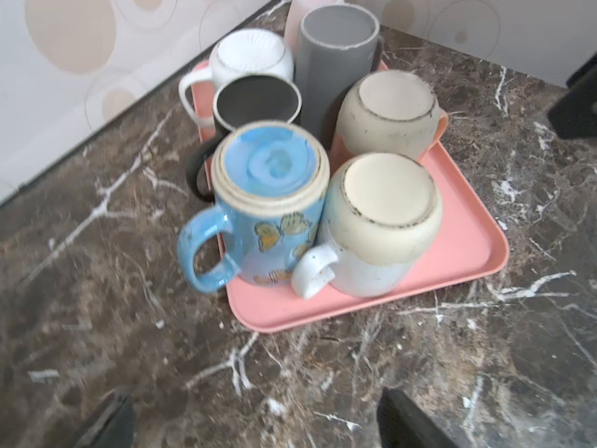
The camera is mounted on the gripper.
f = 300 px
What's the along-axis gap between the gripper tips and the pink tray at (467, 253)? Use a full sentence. To be level with the pink tray at (467, 253), the gripper must still advance 0.192 meters.
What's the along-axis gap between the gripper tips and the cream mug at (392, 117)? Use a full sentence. To be level with the cream mug at (392, 117), the gripper must still advance 0.205 meters.
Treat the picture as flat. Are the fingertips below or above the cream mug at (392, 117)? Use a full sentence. In the picture, the fingertips are below the cream mug at (392, 117).
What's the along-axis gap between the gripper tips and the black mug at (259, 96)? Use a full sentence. To be level with the black mug at (259, 96), the gripper must still advance 0.235 meters.
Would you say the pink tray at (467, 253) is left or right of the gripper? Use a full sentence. The pink tray at (467, 253) is positioned to the gripper's right.
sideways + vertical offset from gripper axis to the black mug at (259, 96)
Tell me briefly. Shift 0.005 meters right and 0.068 meters up.
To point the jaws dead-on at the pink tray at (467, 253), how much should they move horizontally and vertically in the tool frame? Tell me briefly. Move 0.207 meters right and 0.061 meters down.
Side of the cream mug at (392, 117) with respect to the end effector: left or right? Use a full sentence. Relative to the end effector, the cream mug at (392, 117) falls on the right.
